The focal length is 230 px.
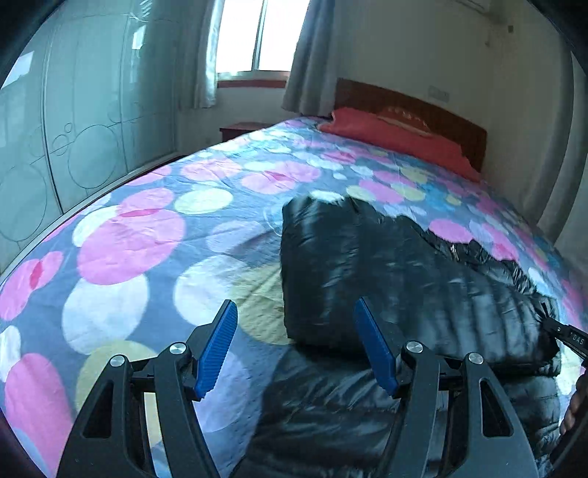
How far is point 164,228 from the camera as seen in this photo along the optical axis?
0.276 m

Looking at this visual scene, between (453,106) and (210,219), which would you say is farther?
(453,106)

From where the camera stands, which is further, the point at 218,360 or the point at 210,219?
the point at 210,219

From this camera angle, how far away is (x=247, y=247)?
0.888 ft

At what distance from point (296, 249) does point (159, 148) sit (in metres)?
2.343

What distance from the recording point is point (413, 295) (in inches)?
7.09

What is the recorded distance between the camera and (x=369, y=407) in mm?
118

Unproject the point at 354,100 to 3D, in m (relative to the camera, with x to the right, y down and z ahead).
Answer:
(0.427, -1.077, 1.362)

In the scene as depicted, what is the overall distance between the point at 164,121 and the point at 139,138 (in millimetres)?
355

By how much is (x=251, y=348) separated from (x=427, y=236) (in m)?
0.277

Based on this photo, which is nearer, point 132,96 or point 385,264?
point 385,264

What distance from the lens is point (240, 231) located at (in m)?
0.294

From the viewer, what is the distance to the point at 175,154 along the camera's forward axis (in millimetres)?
2032

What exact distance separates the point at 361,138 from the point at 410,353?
4.200ft

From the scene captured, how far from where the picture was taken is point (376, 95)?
1.302m

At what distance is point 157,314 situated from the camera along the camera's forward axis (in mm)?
176

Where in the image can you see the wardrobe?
[74,121]

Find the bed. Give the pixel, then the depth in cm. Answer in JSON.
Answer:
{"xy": [129, 235], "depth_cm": 25.2}

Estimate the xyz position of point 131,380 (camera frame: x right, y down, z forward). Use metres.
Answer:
(-0.060, 0.048, 0.054)
